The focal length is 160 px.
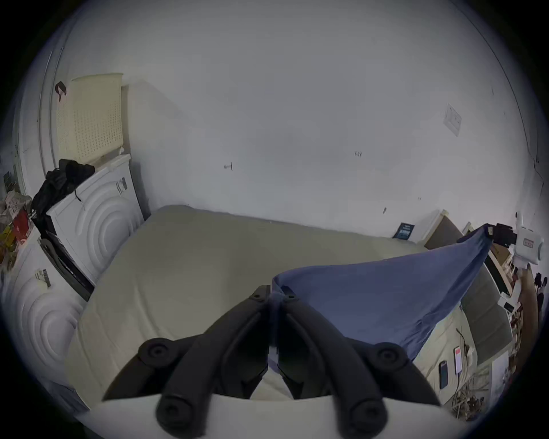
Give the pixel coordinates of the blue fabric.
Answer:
(372, 300)

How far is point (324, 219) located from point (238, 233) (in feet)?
1.695

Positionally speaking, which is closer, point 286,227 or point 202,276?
point 202,276

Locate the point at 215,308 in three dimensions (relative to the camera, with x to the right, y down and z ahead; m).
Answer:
(-0.197, 0.295, 0.468)

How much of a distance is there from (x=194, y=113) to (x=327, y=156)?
69.5 centimetres

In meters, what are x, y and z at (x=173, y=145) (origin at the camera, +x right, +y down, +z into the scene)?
(-0.552, -0.410, 0.713)

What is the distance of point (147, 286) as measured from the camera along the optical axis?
450 mm

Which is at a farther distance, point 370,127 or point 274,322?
point 370,127

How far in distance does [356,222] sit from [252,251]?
687 millimetres

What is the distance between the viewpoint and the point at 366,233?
3.319 ft

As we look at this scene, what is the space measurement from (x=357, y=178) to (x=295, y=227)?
1.463 feet

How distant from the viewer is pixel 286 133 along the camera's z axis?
68.4 centimetres

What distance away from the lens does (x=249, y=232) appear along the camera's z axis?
81.6cm

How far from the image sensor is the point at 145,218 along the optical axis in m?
1.019

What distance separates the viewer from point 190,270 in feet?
1.840

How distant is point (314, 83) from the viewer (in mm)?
535

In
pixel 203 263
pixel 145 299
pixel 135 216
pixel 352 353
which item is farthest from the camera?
pixel 135 216

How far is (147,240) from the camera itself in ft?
2.036
